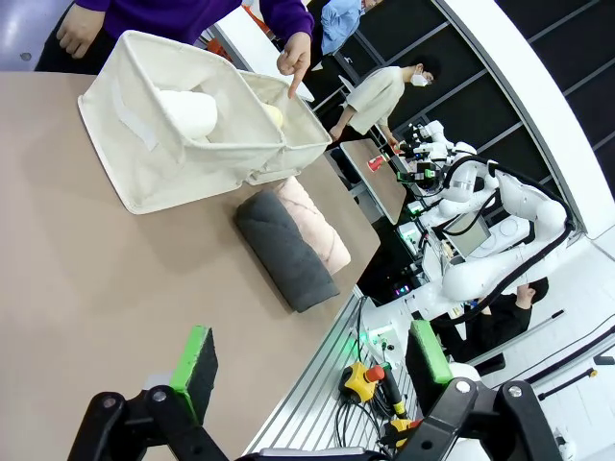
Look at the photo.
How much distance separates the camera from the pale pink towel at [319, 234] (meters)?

Somewhere near 0.691 meters.

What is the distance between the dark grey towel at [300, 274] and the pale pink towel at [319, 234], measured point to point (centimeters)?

Looks like 15.7 centimeters.

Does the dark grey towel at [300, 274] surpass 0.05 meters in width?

Yep.

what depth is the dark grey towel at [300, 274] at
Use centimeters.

The camera is 55.2 centimeters from the dark grey towel at [300, 274].

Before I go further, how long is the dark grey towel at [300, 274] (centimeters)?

I'd guess 20.3 centimeters.

